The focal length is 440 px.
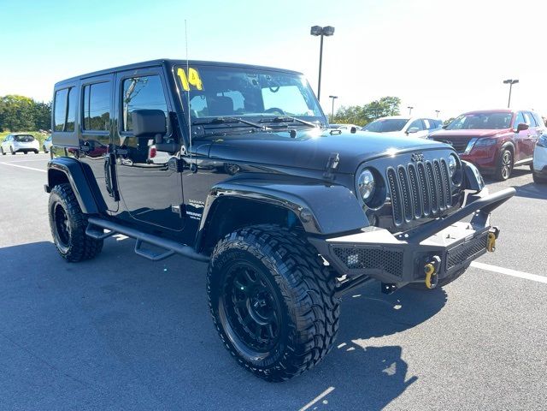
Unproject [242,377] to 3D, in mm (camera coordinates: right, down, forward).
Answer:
(-195, 1069, 2752)

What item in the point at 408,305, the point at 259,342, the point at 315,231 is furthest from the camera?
the point at 408,305

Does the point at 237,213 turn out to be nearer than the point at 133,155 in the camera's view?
Yes

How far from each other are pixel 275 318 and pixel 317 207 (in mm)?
744

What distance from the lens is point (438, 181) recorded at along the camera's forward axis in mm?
3105

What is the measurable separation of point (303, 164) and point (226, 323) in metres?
1.15

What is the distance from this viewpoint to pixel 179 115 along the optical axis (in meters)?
3.30

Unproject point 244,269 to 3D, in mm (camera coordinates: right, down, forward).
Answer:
(-184, 396, 2746)

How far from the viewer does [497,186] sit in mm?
9516

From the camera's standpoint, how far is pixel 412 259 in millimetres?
2371

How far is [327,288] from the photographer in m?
2.49

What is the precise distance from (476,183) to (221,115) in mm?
2032

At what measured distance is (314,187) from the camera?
8.17 ft

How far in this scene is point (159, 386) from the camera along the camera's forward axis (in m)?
2.66

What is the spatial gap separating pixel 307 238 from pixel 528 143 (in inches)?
417

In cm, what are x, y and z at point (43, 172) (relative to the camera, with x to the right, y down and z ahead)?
(-782, -112, 1498)

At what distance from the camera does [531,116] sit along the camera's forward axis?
11477 millimetres

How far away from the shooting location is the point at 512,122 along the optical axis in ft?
35.0

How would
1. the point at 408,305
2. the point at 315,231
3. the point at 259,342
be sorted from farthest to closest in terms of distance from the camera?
the point at 408,305 → the point at 259,342 → the point at 315,231

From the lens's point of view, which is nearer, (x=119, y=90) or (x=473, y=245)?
(x=473, y=245)

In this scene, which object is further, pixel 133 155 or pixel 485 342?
pixel 133 155

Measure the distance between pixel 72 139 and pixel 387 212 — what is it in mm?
3769

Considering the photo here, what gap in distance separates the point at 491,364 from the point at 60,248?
14.7 feet
